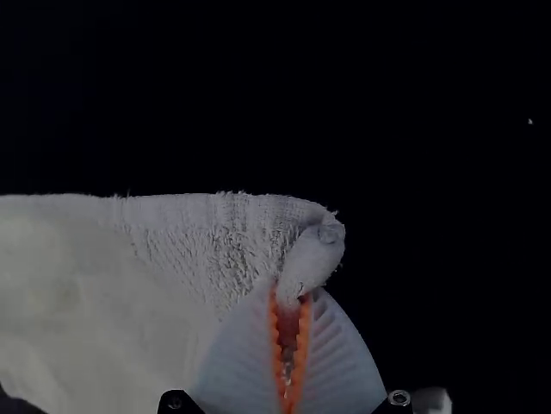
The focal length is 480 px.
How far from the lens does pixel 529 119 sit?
21.5 centimetres
